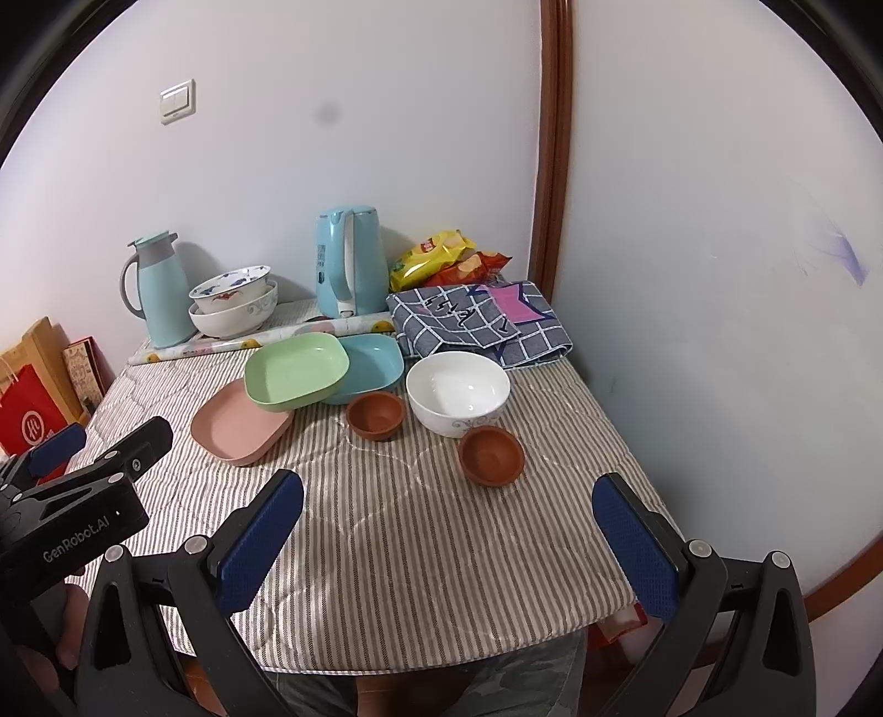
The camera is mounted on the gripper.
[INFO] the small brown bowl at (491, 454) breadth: 7.1 cm
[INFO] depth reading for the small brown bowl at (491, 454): 36.8 cm
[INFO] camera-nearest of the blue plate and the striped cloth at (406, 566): the striped cloth
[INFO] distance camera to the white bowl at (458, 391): 44.0 cm
